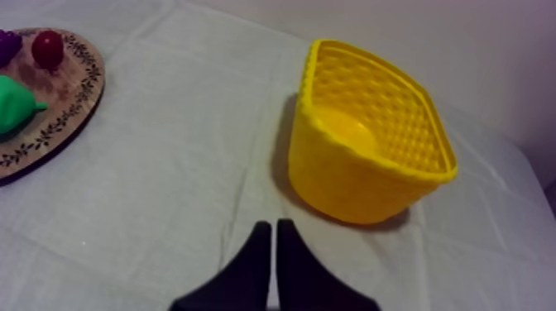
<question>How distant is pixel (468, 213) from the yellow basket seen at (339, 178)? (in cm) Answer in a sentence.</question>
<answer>From the yellow basket seen at (339, 178) to pixel (468, 213) it is 28.2 cm.</answer>
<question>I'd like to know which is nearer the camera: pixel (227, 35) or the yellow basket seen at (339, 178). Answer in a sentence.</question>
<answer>Comparing pixel (227, 35) and the yellow basket seen at (339, 178), the smaller distance from the camera belongs to the yellow basket seen at (339, 178).</answer>
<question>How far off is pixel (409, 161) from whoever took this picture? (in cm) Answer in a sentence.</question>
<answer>The camera is separated from pixel (409, 161) by 39.2 cm.</answer>
